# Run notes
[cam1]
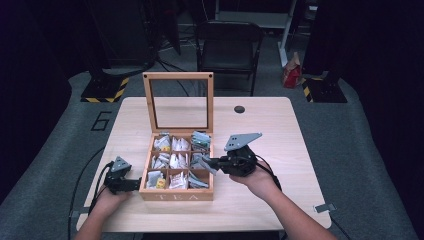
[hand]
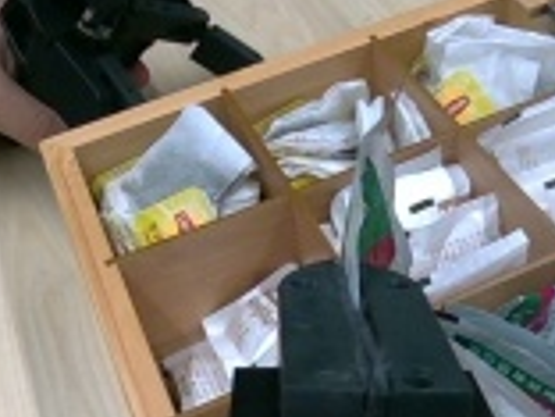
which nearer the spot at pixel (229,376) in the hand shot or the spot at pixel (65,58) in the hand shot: The spot at pixel (229,376) in the hand shot
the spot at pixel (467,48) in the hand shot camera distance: 33 centimeters
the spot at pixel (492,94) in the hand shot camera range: 33 centimeters
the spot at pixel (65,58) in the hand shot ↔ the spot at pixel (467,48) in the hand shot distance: 18 centimeters
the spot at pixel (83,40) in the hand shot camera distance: 36 centimeters
